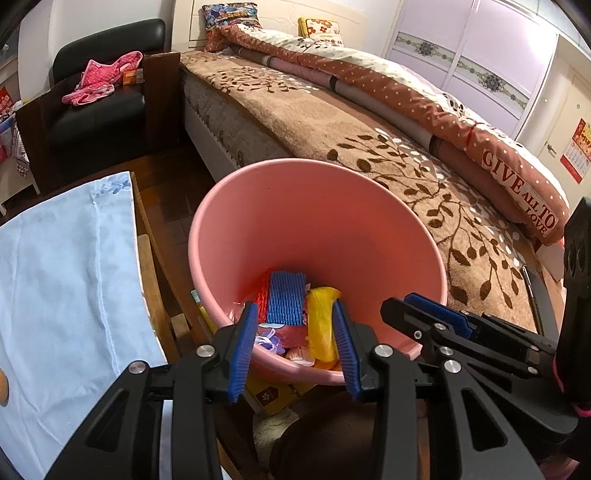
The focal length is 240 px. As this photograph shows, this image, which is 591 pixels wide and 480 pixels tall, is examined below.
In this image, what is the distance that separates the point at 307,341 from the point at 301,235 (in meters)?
0.143

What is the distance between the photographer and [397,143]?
1.251 feet

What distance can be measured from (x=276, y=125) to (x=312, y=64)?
372 millimetres

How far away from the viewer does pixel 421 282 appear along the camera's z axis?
206 mm

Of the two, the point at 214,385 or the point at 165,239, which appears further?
the point at 165,239

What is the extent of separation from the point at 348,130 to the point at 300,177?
200 mm

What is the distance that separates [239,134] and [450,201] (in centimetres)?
49.2

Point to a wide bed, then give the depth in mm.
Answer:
(332, 119), 407 mm

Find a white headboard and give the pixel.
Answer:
(278, 4)

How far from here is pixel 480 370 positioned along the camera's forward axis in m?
0.062

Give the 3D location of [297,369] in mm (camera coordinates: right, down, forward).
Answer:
(1, 68, 112)

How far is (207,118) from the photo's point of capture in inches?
27.64

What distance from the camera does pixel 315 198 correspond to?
27.7 cm

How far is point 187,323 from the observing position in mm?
483

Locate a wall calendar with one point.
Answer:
(580, 150)

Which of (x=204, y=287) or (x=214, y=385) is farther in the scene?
(x=204, y=287)

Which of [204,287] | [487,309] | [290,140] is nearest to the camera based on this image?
[204,287]

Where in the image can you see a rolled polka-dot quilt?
[409, 88]

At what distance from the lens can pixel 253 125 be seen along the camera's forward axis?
0.469 meters

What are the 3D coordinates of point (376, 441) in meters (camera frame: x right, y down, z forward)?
(0.021, 0.052, 0.042)

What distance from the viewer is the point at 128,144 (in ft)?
2.916
